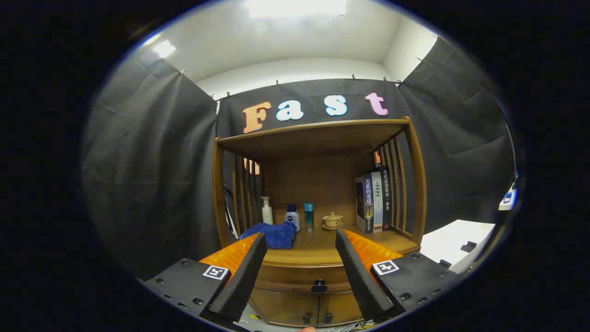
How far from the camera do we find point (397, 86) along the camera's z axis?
115.1 cm

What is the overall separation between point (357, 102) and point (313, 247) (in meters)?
1.338

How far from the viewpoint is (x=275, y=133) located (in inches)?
15.25

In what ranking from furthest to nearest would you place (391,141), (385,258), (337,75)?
(337,75) > (391,141) > (385,258)

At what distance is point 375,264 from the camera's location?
2.57 inches

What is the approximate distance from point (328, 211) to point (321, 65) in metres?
2.287

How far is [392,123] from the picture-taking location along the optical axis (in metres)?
0.330

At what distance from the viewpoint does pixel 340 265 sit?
302mm

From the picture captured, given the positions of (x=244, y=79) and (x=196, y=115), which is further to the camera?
(x=244, y=79)

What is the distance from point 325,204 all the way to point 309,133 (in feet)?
1.421

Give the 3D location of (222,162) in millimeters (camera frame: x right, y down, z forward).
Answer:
(-236, -34, 430)

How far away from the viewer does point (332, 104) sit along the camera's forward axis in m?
1.186

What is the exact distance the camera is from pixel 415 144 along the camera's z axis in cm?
31.4

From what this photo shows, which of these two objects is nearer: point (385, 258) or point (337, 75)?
point (385, 258)

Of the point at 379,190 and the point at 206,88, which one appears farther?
the point at 206,88

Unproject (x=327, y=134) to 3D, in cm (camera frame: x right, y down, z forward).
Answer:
(8.6, -12.5, 41.7)

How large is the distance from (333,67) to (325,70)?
17.7 cm

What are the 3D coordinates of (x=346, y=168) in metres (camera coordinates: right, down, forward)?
(0.233, -0.023, 0.706)

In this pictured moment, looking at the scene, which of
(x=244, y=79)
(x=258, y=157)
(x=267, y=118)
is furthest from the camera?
(x=244, y=79)

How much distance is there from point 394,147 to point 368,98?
1.049 m

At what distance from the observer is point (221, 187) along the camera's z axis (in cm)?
40.9

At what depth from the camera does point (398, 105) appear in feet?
3.604

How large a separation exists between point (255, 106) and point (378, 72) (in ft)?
6.276
